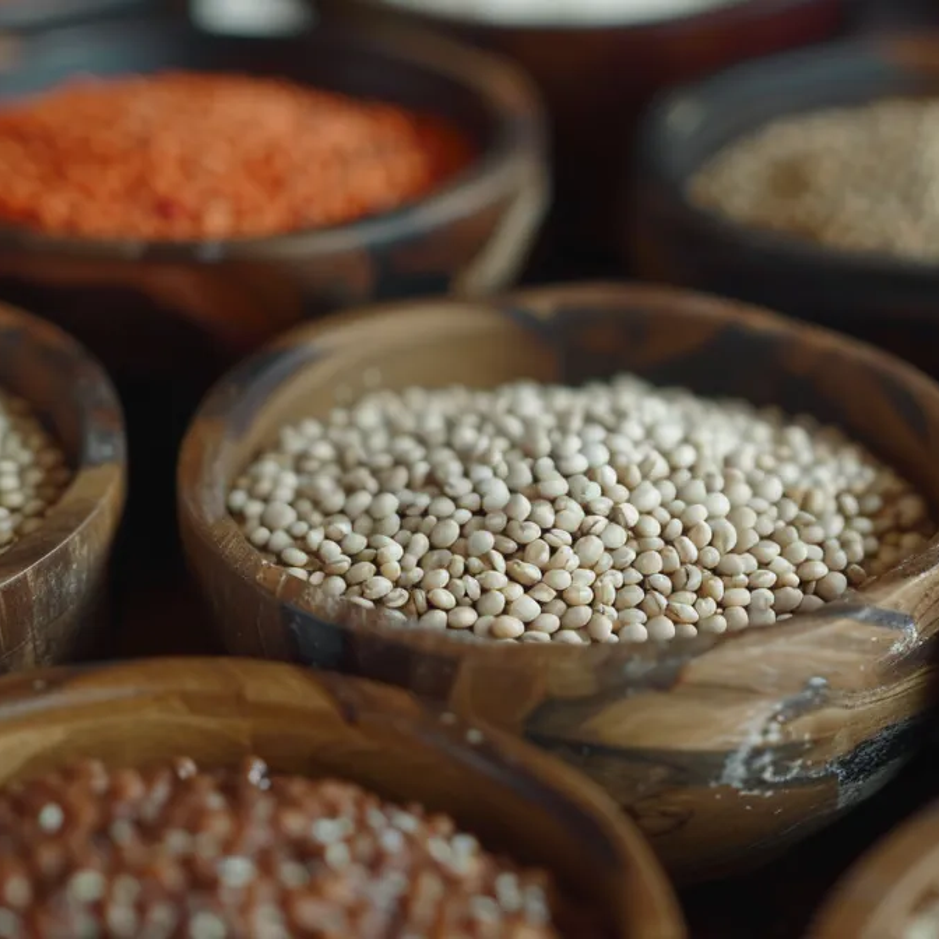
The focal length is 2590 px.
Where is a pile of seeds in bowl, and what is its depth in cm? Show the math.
Position in the image: (574, 512)
Edges: (229, 502), (929, 521)
Size in pixels = sqrt((929 - 229)^2 + (521 - 502)^2) = 700 px
Actual size ≈ 10.4 cm
Depth = focal length * actual size / size in pixels = 2590 * 10.4 / 700 = 38.5 cm
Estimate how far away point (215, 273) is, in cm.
42.9
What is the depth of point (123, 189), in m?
0.465
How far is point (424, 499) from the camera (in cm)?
38.3
